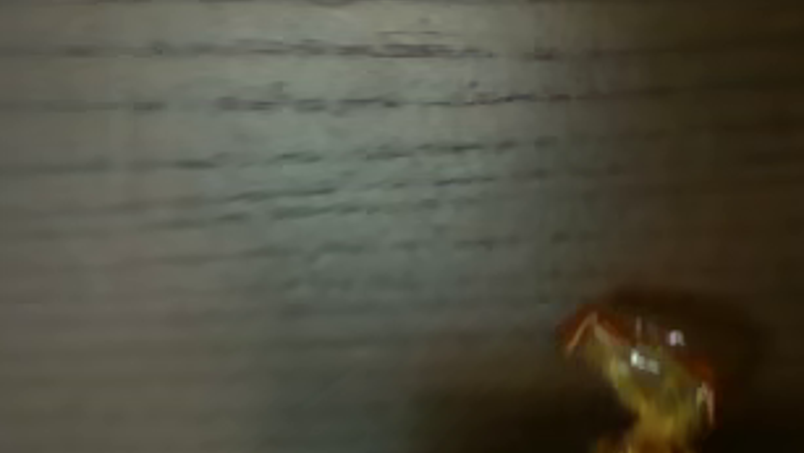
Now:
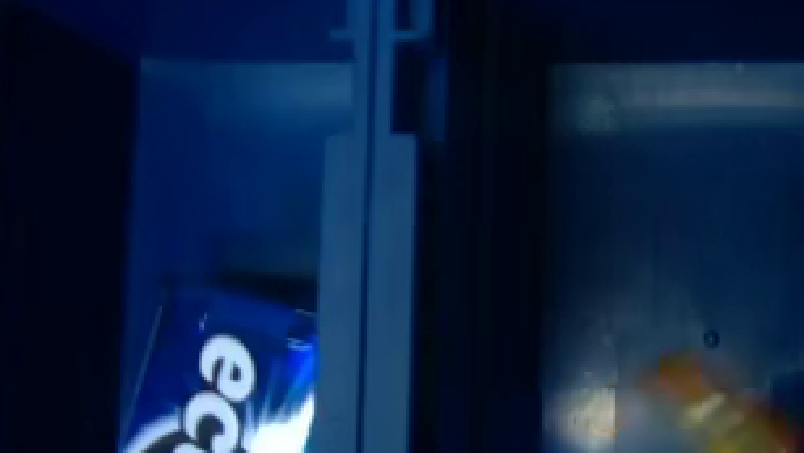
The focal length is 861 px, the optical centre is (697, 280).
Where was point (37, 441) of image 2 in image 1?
out of view
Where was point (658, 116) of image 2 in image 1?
out of view
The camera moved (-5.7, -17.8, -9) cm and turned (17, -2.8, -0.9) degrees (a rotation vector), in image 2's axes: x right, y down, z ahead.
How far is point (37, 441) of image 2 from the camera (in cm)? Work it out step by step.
Same point in image 1: out of view, so can't triangulate
Depth by eye ≈ 17.8 cm
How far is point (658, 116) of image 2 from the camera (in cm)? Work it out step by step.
Same point in image 1: out of view, so can't triangulate
Depth by eye ≈ 20.9 cm
